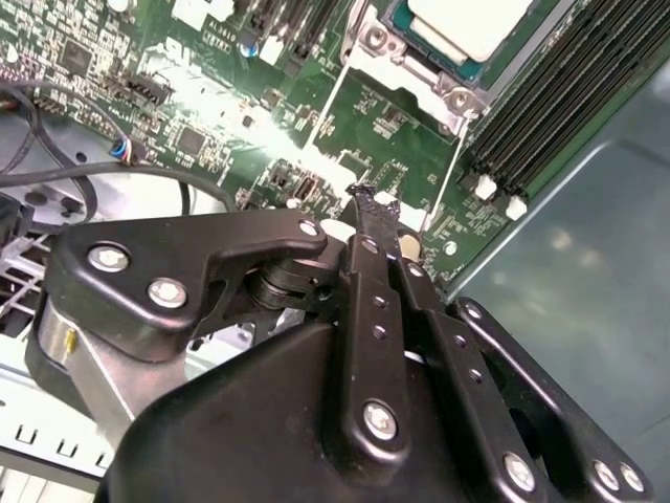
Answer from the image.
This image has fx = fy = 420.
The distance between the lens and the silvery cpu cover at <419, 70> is 18 cm.
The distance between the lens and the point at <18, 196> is 23 cm.
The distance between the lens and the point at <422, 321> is 10 cm.
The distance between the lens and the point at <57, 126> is 21 cm.
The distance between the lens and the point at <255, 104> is 19 cm.
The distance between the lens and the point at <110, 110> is 20 cm.
